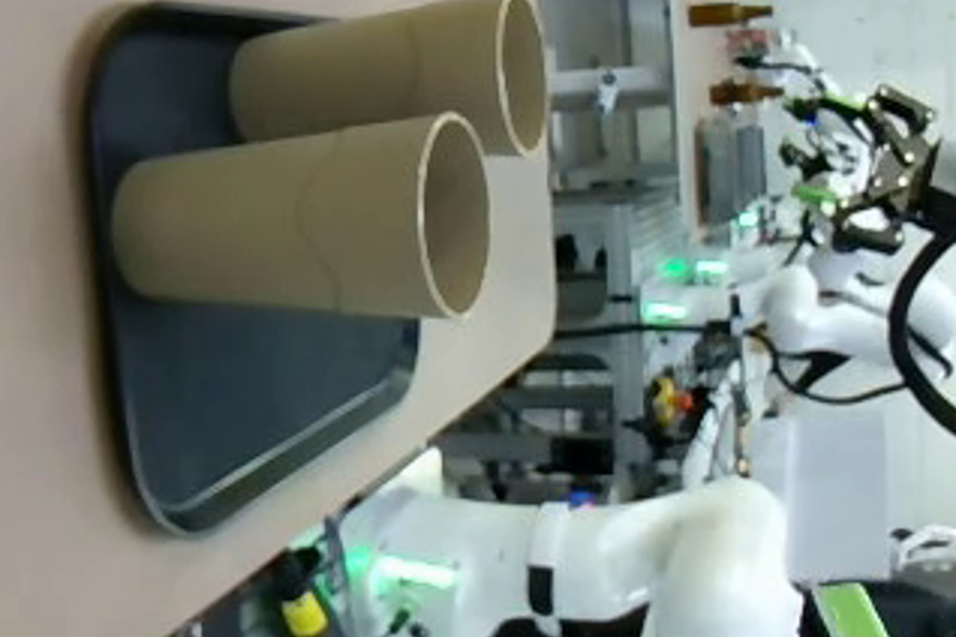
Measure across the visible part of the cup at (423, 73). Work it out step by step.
Actual span: about 17.0 cm
Endpoints: (232, 73), (545, 73)
Apparent span = 545 - 232 = 313 px
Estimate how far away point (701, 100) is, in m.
2.48
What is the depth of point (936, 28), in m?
4.46
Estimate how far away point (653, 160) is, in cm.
314.3
